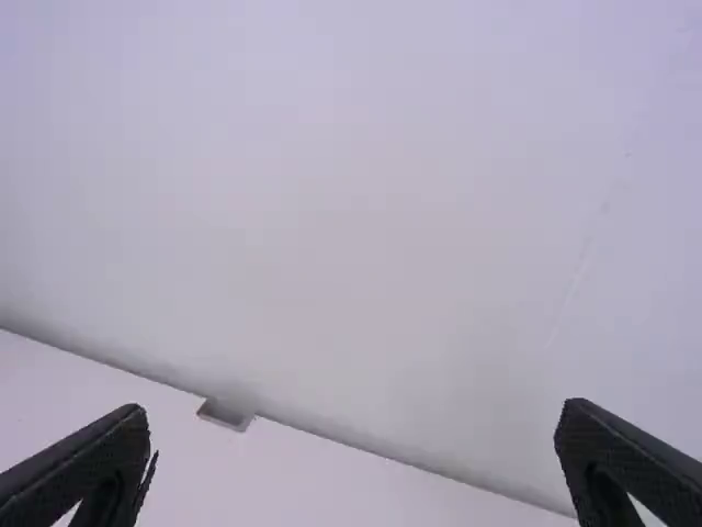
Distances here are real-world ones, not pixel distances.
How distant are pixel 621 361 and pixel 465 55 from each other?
32.4cm

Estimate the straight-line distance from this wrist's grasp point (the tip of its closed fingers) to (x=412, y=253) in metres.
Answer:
0.343

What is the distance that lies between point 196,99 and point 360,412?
1.286ft

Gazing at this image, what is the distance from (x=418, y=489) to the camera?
1.582 feet

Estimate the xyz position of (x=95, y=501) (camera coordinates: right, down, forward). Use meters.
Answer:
(-0.049, 0.044, 0.081)

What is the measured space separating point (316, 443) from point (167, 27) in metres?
0.473

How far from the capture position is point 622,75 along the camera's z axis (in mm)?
335

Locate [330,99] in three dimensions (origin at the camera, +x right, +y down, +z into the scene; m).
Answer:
(-0.020, -0.155, 0.394)

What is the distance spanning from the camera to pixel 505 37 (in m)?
0.344

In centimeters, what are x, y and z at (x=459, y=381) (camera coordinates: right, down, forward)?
(11.7, 12.4, 47.1)

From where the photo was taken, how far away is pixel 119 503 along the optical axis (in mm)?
83

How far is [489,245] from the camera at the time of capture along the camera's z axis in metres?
0.408

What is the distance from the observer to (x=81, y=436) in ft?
0.248

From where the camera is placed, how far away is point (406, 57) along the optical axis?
366 millimetres

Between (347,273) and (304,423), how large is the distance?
222 mm

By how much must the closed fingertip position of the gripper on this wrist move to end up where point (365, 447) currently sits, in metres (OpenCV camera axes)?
(0.016, 0.190, 0.446)

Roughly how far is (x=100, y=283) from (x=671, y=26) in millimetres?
640

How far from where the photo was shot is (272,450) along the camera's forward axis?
49.7 centimetres

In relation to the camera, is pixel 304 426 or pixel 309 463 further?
pixel 304 426

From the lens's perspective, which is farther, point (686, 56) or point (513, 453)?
point (513, 453)

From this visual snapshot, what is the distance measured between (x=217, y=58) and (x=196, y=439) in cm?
40.8

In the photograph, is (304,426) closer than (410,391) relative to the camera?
No

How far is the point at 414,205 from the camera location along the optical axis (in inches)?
16.18

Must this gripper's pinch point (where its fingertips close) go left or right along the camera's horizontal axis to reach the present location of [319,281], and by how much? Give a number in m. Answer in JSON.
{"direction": "left", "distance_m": 0.036}

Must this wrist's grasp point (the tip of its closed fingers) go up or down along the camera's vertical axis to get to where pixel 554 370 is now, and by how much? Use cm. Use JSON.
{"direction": "down", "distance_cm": 7.0}
